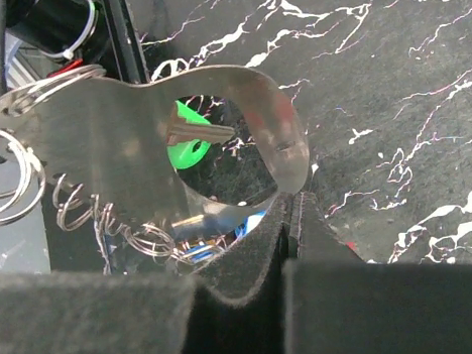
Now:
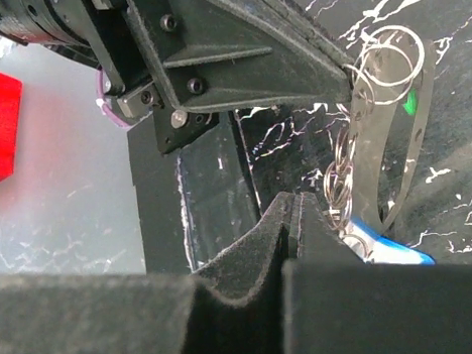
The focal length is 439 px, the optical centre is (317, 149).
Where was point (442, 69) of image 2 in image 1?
[362, 33]
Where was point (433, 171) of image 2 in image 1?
[355, 133]
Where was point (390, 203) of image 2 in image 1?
[314, 166]
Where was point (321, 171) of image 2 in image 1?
[242, 141]
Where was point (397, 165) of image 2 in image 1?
[320, 129]
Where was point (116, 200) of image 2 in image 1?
[13, 187]
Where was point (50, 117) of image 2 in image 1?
out of view
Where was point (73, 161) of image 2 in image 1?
out of view
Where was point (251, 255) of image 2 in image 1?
on the gripper
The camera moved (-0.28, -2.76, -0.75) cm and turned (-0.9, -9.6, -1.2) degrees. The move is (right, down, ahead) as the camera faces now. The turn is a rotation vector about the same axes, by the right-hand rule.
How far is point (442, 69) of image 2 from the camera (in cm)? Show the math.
Match in image 1: (362, 33)
Lens distortion: small
With the camera's turn undone = (362, 33) rotated by (0.9, 9.6, 1.2) degrees = (441, 23)
Disparity in y = 23 - 69 = -46 px
Pixels from centre = 23 - 149 = -126 px
Depth = (focal length · move down - pixels from centre · move ahead) / disparity = (439 · (-2.76) - (-126) · (-0.75)) / (-46) = (-1211.64 - 94.5) / (-46) = -1306.14 / (-46) = 28.4 cm
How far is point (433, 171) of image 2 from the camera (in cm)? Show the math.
Match in image 1: (355, 133)
Lens distortion: small
With the camera's turn undone = (355, 133) rotated by (0.9, 9.6, 1.2) degrees = (431, 127)
Disparity in y = 127 - 171 = -44 px
Pixels from centre = 127 - 149 = -22 px
Depth = (focal length · move down - pixels from centre · move ahead) / disparity = (439 · (-2.76) - (-22) · (-0.75)) / (-44) = (-1211.64 - 16.5) / (-44) = -1228.14 / (-44) = 27.9 cm
